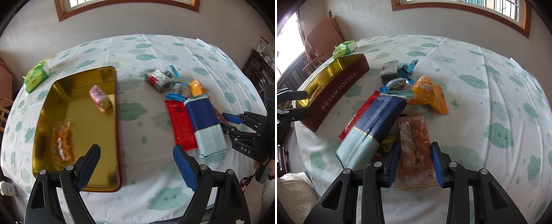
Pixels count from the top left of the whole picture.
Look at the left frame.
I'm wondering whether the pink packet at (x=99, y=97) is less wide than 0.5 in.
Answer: no
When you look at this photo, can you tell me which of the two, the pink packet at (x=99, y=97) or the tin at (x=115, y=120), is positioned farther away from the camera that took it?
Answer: the pink packet
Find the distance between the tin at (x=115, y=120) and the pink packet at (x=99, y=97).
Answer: ~7 cm
